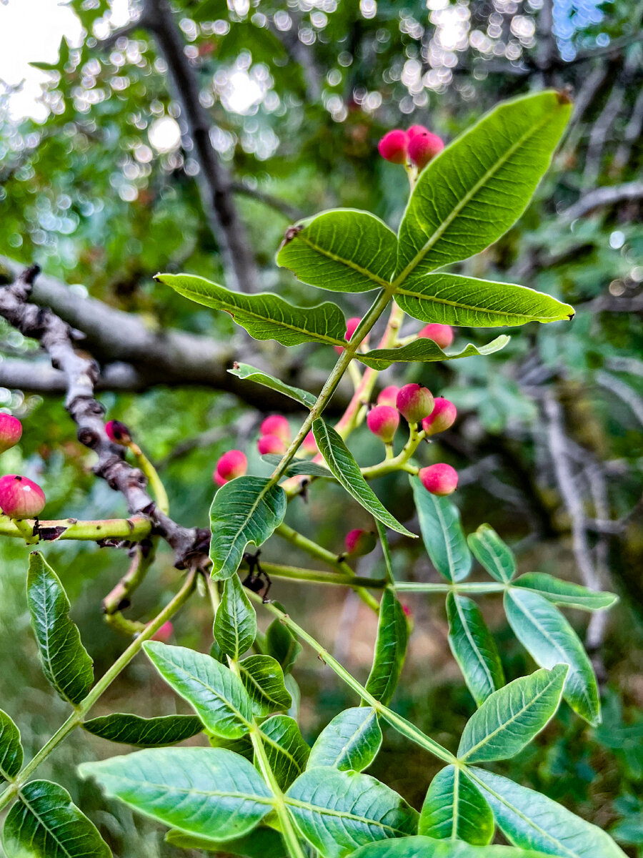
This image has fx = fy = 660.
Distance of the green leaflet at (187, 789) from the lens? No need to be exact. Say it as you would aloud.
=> one hundred forty-two millimetres
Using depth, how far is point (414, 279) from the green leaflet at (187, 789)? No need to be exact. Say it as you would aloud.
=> one hundred twenty-five millimetres
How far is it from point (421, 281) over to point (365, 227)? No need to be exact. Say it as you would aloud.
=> nineteen millimetres
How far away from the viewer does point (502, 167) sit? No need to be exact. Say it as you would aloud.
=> one hundred thirty-seven millimetres
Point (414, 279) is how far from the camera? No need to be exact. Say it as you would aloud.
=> one hundred fifty-nine millimetres
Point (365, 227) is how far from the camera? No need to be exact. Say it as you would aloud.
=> one hundred fifty millimetres
